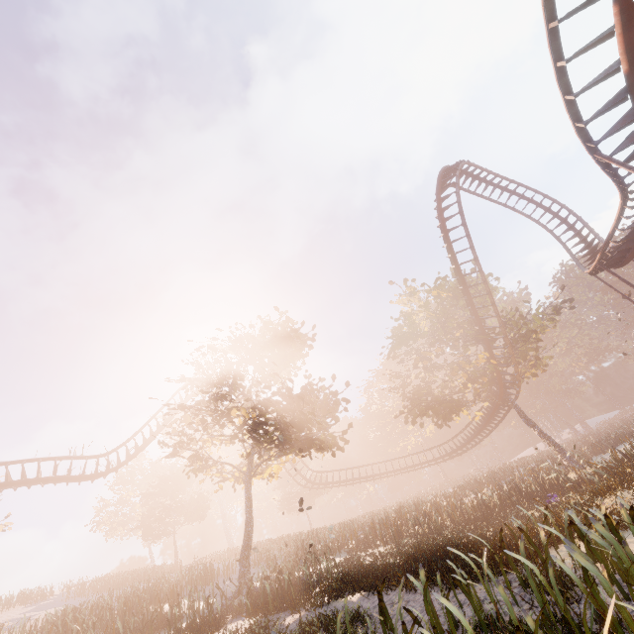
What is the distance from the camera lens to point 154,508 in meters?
39.5

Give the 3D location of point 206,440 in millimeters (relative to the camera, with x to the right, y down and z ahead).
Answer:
(-6299, 7034, 18078)

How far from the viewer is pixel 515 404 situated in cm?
2736

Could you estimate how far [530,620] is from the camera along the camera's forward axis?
2.95m

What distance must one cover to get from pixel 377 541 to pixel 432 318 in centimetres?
2268

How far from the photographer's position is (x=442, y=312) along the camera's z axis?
93.8 ft

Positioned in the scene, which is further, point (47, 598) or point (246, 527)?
point (47, 598)

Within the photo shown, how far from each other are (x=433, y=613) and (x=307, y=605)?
902 cm

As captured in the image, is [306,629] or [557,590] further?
[306,629]

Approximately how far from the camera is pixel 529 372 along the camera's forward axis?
3055 cm

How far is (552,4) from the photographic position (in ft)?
27.0

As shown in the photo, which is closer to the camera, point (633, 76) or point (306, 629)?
point (306, 629)

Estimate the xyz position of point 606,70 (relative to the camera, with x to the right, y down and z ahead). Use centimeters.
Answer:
(794, -675, 869)

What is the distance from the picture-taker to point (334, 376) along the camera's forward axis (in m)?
20.4

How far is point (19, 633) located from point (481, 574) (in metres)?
29.5

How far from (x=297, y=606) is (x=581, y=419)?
257 feet

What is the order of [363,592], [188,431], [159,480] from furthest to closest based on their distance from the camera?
[188,431] > [159,480] > [363,592]

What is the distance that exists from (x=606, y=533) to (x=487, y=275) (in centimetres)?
2761

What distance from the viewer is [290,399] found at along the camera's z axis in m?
17.8

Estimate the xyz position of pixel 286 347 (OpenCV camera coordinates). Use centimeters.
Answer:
(-204, 204, 2139)

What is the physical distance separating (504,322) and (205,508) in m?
42.8

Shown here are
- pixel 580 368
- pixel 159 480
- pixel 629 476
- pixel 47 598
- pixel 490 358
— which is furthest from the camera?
pixel 580 368

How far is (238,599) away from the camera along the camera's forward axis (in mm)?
12734
